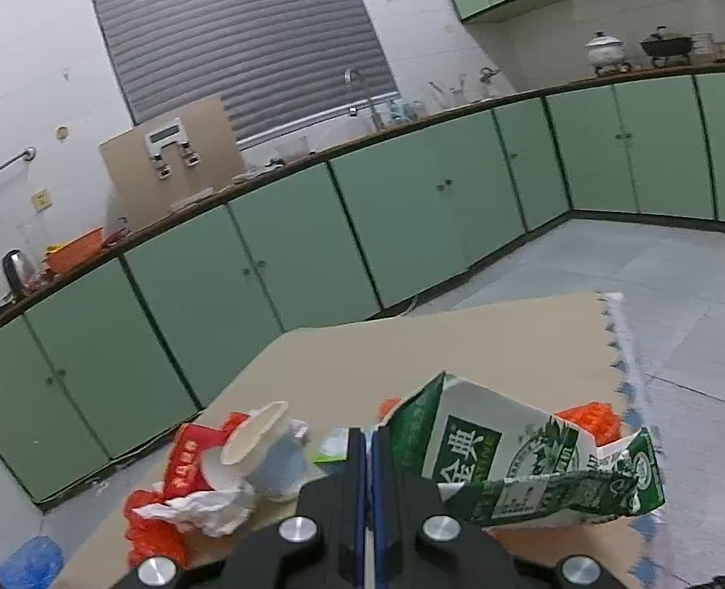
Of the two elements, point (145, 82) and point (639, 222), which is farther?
point (639, 222)

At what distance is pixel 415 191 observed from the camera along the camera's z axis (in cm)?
191.1

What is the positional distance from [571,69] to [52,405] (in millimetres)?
3251

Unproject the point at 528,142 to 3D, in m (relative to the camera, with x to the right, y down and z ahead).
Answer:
(0.868, -0.814, 2.167)

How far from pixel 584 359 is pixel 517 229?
6.314 feet

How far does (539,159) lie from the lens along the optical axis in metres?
2.218

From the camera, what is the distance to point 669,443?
2.608ft

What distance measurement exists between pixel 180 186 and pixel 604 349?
1.685 metres

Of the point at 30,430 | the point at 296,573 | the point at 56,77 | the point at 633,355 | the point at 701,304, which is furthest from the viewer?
the point at 56,77

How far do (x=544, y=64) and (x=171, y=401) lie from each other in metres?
2.903

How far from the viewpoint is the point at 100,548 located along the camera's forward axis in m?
0.381

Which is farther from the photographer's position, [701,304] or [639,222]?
[639,222]

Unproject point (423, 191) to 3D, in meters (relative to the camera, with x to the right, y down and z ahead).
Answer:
(0.265, -0.452, 1.926)

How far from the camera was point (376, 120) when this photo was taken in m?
2.229

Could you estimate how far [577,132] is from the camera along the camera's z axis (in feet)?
6.840

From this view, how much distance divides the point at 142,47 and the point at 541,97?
2.071 metres

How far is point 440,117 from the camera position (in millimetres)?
1911

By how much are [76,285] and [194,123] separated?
80.3cm

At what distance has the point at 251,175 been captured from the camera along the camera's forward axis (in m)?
1.710

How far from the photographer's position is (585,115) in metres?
1.995

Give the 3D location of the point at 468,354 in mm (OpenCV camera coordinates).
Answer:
(124, 69, 510)

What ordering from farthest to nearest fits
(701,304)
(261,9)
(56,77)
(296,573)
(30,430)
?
1. (261,9)
2. (56,77)
3. (30,430)
4. (701,304)
5. (296,573)

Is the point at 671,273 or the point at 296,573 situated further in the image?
the point at 671,273
